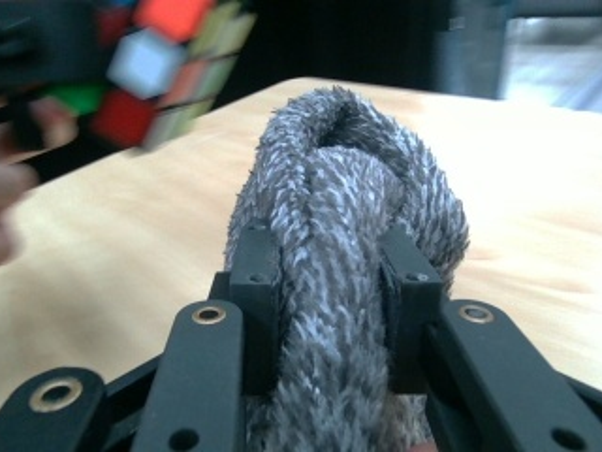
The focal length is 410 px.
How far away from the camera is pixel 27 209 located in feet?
1.28

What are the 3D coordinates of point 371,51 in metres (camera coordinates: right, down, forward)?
(0.232, -0.575, 1.357)

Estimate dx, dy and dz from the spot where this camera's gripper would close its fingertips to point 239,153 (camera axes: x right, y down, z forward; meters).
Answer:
(-0.069, -0.083, 0.319)

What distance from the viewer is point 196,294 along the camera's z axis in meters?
0.26

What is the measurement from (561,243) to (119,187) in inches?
14.82

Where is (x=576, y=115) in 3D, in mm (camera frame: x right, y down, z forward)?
(261, -104, 395)

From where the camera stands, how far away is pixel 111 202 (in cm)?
38.1

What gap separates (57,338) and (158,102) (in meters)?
0.19

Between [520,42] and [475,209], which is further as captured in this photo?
[520,42]

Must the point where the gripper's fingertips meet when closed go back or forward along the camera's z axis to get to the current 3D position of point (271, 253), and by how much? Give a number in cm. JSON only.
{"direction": "back", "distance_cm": 3.0}

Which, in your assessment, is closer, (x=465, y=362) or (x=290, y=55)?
(x=465, y=362)

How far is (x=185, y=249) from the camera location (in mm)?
301

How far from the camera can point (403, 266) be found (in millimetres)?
80

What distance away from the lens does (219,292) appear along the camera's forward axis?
0.268ft

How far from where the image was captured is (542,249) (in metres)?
0.25

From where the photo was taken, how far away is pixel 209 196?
363 mm

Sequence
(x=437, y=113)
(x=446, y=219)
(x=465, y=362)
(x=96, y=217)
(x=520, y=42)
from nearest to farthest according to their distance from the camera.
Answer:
(x=465, y=362) → (x=446, y=219) → (x=96, y=217) → (x=437, y=113) → (x=520, y=42)

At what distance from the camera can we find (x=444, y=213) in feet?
0.33

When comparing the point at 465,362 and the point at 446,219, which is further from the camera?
the point at 446,219

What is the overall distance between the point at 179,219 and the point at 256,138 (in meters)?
0.16

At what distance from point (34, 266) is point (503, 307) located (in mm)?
327

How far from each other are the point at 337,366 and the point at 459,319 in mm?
23

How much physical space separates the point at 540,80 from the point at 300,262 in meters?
2.64

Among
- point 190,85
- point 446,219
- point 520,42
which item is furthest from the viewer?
point 520,42

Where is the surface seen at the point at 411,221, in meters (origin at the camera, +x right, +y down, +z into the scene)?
(0.026, -0.001, 0.098)

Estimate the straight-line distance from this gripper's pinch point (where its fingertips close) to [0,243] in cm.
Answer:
14.8

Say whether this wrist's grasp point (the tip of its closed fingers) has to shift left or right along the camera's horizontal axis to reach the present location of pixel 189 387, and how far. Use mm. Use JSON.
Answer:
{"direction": "left", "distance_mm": 19}
